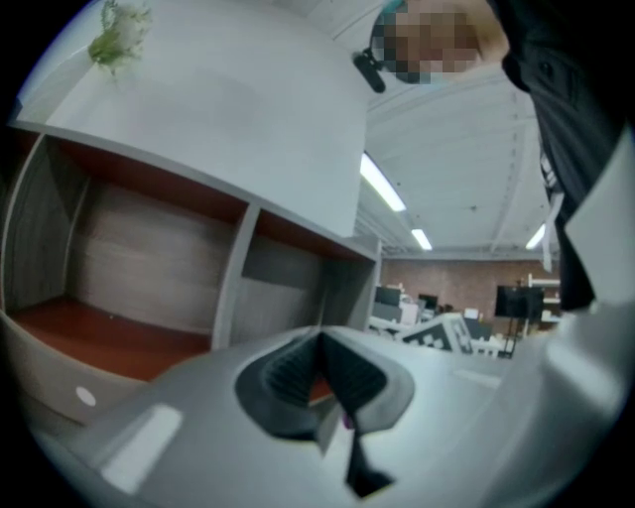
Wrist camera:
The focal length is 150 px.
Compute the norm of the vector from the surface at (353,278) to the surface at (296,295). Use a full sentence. distance from the surface at (353,278) to the surface at (296,295) is roughly 13.4 cm
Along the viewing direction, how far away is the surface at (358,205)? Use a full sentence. In this image, the depth of the surface at (358,205) is roughly 290.1 cm.
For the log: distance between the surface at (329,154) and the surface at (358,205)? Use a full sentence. The segment joining the surface at (329,154) and the surface at (358,205) has a length of 269.9 cm.
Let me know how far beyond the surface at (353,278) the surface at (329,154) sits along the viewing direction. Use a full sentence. Behind the surface at (353,278), at a greater camera distance, sits the surface at (329,154), by 8.1 cm.
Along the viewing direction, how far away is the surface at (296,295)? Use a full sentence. In camera coordinates, the surface at (296,295) has a depth of 32.7 cm.
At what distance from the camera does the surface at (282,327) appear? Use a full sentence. The estimated depth of the surface at (282,327) from the camera is 30.5 cm.
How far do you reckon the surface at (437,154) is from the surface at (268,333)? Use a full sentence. A string stretched from the surface at (437,154) to the surface at (268,333) would measure 228.8 cm.
